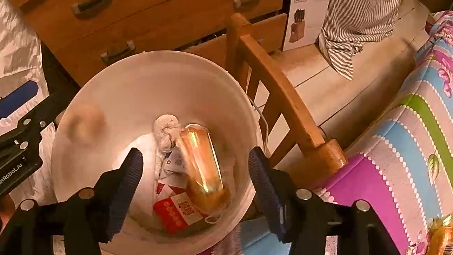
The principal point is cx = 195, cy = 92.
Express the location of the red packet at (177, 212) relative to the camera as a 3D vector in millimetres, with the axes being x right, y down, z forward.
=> (-27, 168, 284)
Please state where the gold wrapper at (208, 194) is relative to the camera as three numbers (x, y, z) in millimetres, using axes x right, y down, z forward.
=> (20, 151, 311)
